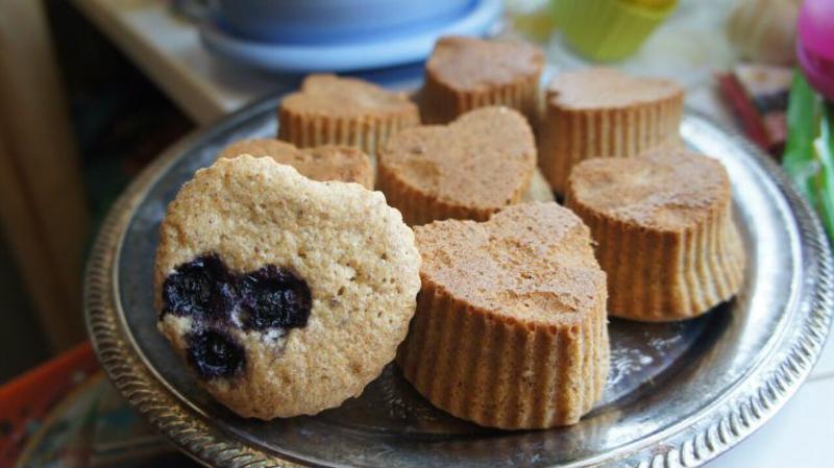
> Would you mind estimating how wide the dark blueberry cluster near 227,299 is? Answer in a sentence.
It measures about 3.7 centimeters.
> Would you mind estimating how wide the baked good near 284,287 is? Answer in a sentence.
It measures about 6.7 centimeters.
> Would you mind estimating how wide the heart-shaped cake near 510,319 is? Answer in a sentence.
It measures about 5.8 centimeters.
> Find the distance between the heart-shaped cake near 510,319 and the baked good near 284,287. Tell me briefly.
Roughly 5.8 centimeters.
